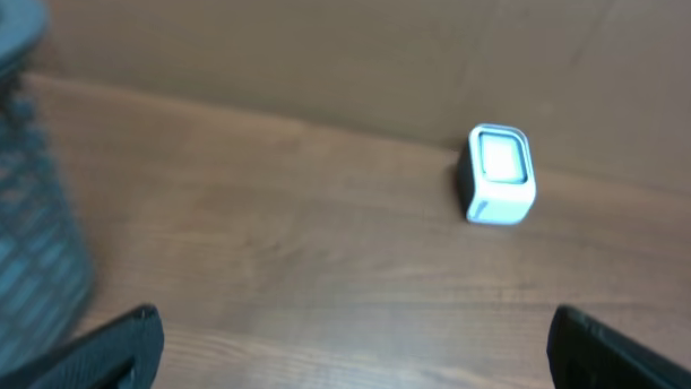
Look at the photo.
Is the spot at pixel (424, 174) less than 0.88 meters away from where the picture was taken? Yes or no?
yes
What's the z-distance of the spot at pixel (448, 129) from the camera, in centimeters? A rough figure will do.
about 63 centimeters
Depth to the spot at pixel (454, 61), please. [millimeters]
about 542 millimeters
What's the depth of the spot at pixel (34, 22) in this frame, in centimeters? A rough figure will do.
about 21 centimeters
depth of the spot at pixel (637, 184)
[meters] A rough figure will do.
about 0.66 meters
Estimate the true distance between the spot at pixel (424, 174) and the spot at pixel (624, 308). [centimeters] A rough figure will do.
about 32 centimeters
